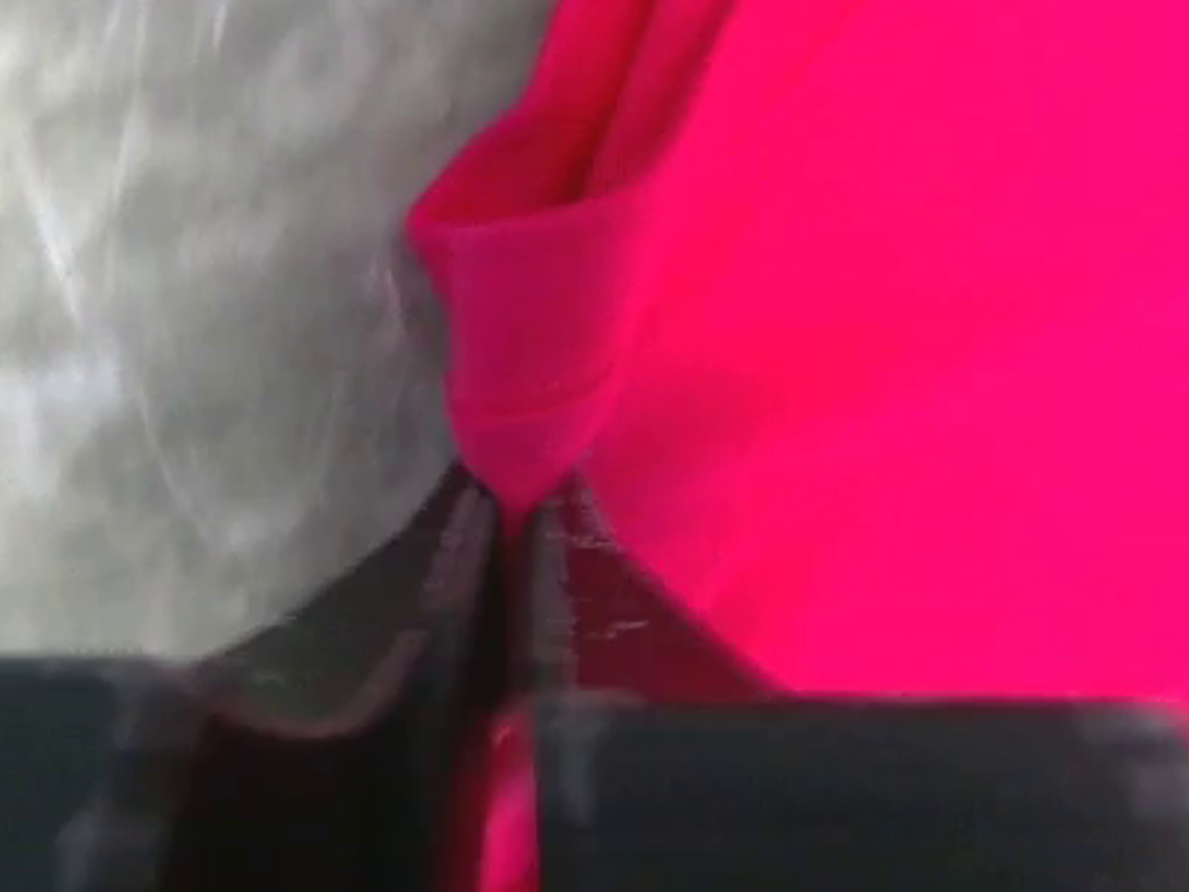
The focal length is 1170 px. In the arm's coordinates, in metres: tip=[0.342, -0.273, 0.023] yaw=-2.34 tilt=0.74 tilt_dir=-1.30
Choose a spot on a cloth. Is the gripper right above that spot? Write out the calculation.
Cloth: at (979, 235)
Spot straight below the gripper: (498, 449)
Error right in the picture ≈ 0.074 m
Error up in the picture ≈ 0.026 m
Picture right, in the arm's axes = (cos(yaw), sin(yaw)) = (cos(-2.34), sin(-2.34)) = (-0.696, -0.718)
Picture up, in the arm's axes = (-sin(yaw), cos(yaw)) = (0.718, -0.696)
Move = error right × picture right + error up × picture up = 0.074 × (-0.696, -0.718) + 0.026 × (0.718, -0.696) = (-0.033, -0.071) m
New position = tip + move = (0.342, -0.273) + (-0.033, -0.071) = (0.309, -0.344) m
Length of the move = √((-0.033)² + (-0.071)²) = 0.078 m
Lined up (within 0.02 m)? 0.078 ≥ 0.02, so no
